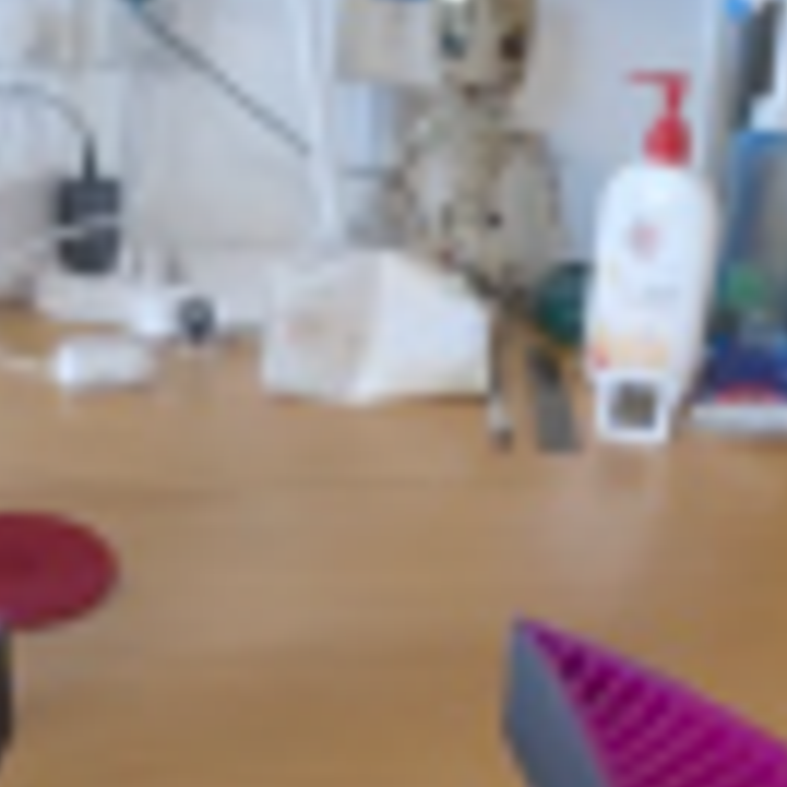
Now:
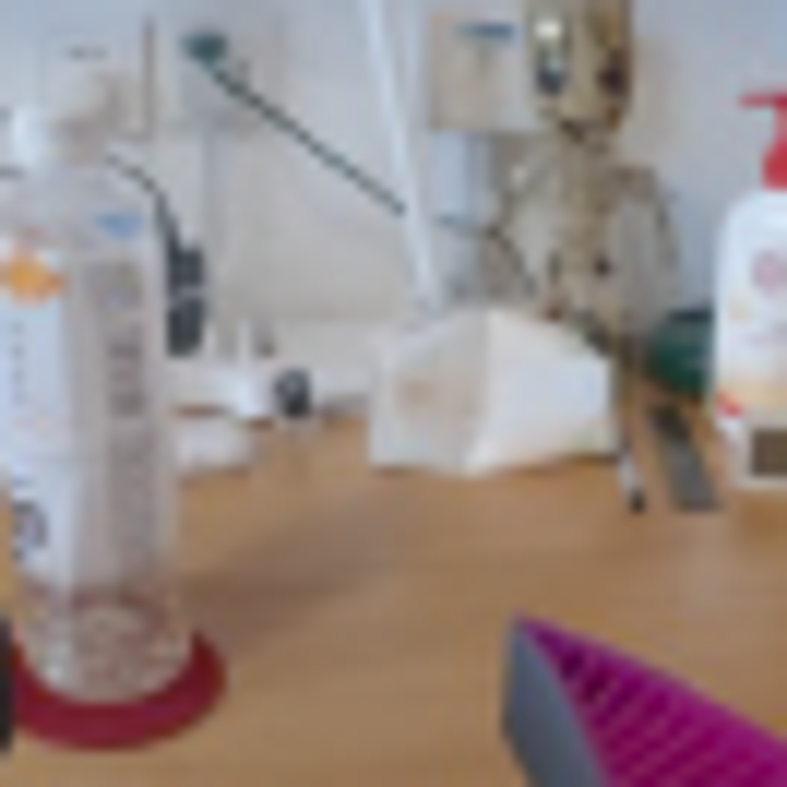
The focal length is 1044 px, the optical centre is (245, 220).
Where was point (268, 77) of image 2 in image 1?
[192, 21]
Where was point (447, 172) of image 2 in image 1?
[353, 120]
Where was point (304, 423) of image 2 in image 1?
[204, 347]
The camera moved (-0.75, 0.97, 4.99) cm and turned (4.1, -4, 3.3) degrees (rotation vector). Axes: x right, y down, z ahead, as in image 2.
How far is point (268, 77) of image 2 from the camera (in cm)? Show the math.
Same point in image 1: (192, 21)
Lens distortion: small
With the camera's turn undone = (192, 21) rotated by (-4.1, 4, -3.3) degrees = (256, 99)
Disparity in y = 99 - 77 = 22 px
Pixels from centre = 99 - 220 = -121 px
Depth = (focal length * move down - pixels from centre * move ahead) / disparity = (1044 * 0.97 - (-121) * 4.99) / 22 = (1012.68 - (-603.79)) / 22 = 1616.47 / 22 = 73.5 cm
